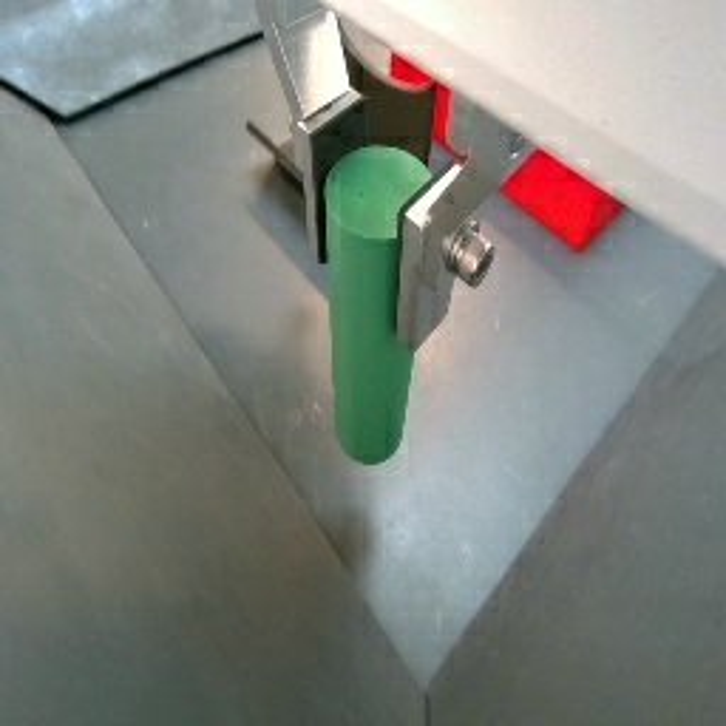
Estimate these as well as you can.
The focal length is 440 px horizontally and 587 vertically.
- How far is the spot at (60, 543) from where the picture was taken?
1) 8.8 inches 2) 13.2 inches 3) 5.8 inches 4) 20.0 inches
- 3
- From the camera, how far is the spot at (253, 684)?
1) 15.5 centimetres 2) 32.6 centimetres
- 1
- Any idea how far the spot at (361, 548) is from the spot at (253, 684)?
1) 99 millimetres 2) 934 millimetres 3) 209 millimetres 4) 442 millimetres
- 1
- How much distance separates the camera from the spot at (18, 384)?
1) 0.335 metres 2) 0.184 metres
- 2
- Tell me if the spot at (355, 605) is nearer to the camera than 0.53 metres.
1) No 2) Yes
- 2
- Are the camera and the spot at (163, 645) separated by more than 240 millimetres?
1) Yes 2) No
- 2
